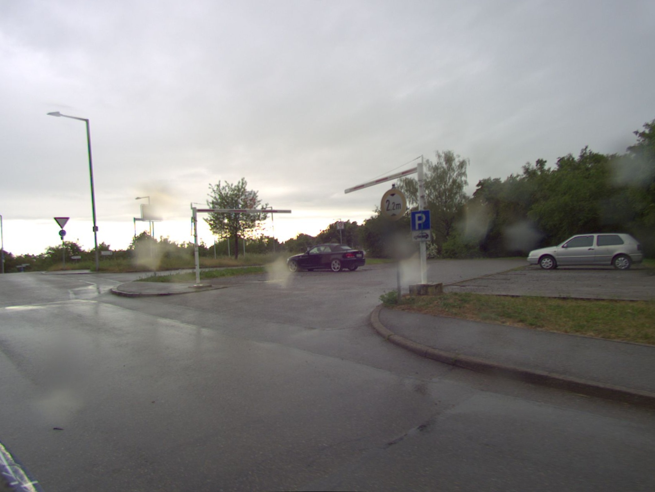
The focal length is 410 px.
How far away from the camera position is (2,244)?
167ft

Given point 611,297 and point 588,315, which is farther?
point 611,297

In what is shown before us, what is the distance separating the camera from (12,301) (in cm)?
1165

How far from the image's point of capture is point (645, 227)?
23.3 meters

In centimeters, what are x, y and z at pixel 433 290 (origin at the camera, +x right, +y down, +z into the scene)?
(201, 81, 780)

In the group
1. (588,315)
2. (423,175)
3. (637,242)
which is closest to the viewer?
(588,315)

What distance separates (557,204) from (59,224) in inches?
1181

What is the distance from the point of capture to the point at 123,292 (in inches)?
474

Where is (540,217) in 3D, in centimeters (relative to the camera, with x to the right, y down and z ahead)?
(1546, -200, 3003)

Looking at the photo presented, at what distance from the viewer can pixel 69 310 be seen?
975cm

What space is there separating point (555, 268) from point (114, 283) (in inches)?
706

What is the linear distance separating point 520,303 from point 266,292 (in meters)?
6.18

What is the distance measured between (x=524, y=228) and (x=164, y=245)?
214 feet

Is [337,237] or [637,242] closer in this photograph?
[637,242]

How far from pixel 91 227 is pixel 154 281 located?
981 cm

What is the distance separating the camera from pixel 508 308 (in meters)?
6.75

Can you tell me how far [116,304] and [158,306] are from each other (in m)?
1.41

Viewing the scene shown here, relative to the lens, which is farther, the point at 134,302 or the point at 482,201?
the point at 482,201

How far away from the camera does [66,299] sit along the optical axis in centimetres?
1193

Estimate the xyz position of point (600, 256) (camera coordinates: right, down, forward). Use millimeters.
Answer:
(10438, 366, 15816)

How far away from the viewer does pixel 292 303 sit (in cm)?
883

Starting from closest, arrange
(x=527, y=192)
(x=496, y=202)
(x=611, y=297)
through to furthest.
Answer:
(x=611, y=297) → (x=527, y=192) → (x=496, y=202)

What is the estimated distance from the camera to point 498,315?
258 inches
